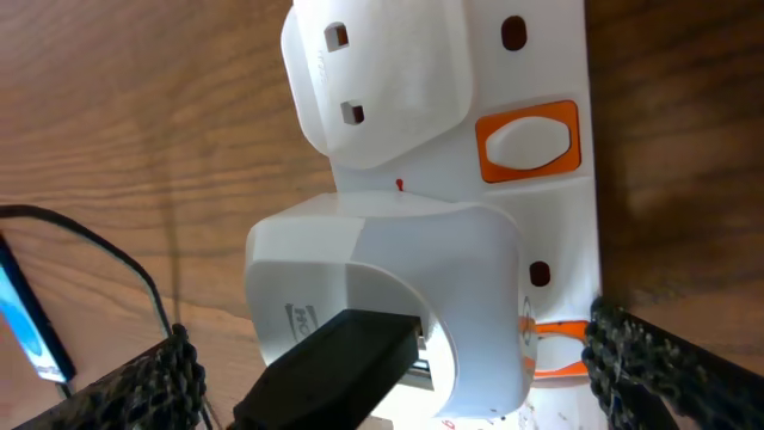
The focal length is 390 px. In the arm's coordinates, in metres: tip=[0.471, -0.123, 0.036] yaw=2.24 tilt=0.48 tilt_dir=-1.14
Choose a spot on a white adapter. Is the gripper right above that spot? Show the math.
White adapter: pixel (382, 298)
Spot straight below the gripper: (440, 275)
Gap right in the picture ≈ 0.008 m, after correcting for the viewing angle (in raw pixels, the point is left of the landing spot)
Gap up in the picture ≈ 0.026 m, after correcting for the viewing angle (in raw pixels, the point is below the landing spot)
Picture right, in the arm's axes = (cos(yaw), sin(yaw)) = (cos(2.24), sin(2.24)) = (-0.620, 0.784)
Picture up, in the arm's axes = (-sin(yaw), cos(yaw)) = (-0.784, -0.620)
Move = gap right · picture right + gap up · picture up = 0.008 · (-0.620, 0.784) + 0.026 · (-0.784, -0.620) = (-0.025, -0.010) m
New position = tip + move = (0.471, -0.123) + (-0.025, -0.010) = (0.446, -0.133) m
Length of the move = √((-0.025)² + (-0.010)²) = 0.027 m
Lined up (within 0.02 m)? 0.027 ≥ 0.02, so no
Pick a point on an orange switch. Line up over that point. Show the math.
Orange switch: pixel (559, 346)
Spot straight below the gripper: (440, 275)
Gap right in the picture ≈ 0.039 m
Gap up in the picture ≈ 0.000 m
Picture right, in the arm's axes = (cos(yaw), sin(yaw)) = (cos(2.24), sin(2.24)) = (-0.620, 0.784)
Picture up, in the arm's axes = (-sin(yaw), cos(yaw)) = (-0.784, -0.620)
Move = gap right · picture right + gap up · picture up = 0.039 · (-0.620, 0.784) + 0.000 · (-0.784, -0.620) = (-0.024, 0.031) m
New position = tip + move = (0.471, -0.123) + (-0.024, 0.031) = (0.447, -0.092) m
Length of the move = √((-0.024)² + 0.031²) = 0.039 m
Lined up before moving (within 0.02 m)? 0.039 ≥ 0.02, so no
